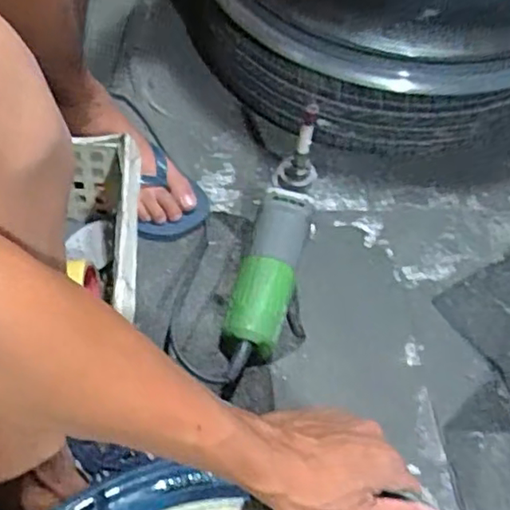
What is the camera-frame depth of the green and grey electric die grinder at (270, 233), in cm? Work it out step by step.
Edges: (317, 104), (232, 385)
Actual size parallel to the image plane ≈ 33.3 cm
Apparent size = sqrt((317 - 232)^2 + (385 - 104)^2) = 294 px
Focal length ≈ 620 px
Distance from the camera = focal length * actual size / apparent size = 620 * 33.3 / 294 = 70.2 cm
